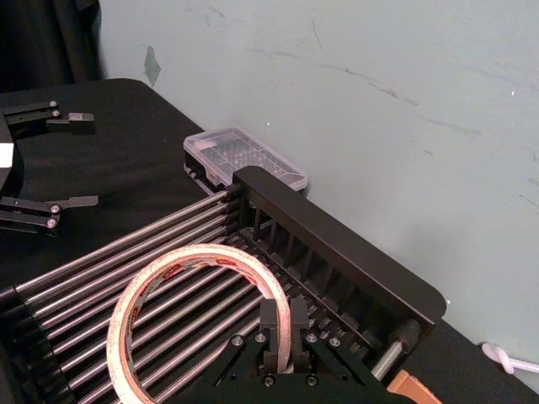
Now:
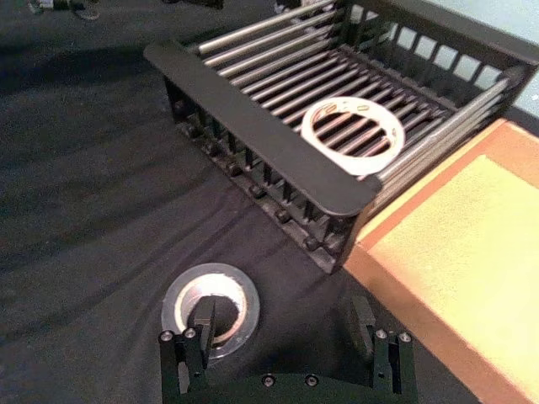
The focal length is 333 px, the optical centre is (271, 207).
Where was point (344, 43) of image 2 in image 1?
[245, 227]
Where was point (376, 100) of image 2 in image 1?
hidden
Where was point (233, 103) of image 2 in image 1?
out of view
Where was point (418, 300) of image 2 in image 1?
out of view
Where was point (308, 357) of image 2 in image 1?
out of view
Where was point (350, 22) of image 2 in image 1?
[249, 208]
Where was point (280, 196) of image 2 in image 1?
out of view
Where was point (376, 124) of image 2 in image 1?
hidden
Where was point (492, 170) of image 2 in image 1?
out of view
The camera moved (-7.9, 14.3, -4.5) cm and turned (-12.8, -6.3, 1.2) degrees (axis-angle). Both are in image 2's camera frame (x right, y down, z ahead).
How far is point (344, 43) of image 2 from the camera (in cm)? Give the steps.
Match in image 1: (245, 227)
Lens distortion: small
Corrected for the turn = (245, 227) rotated by (12.8, 6.3, -1.2) degrees = (281, 152)
Shift in y = 152 - 43 = 109 px
Pixels from centre = 152 - 207 = -55 px
Depth = (focal length · move down - pixels from centre · move ahead) / shift = (333 · 14.3 - (-55) · (-4.5)) / 109 = (4761.9 - 247.5) / 109 = 4514.4 / 109 = 41.4 cm
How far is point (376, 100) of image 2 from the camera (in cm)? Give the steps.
Match in image 1: hidden, so can't triangulate
Depth by eye ≈ 35.3 cm
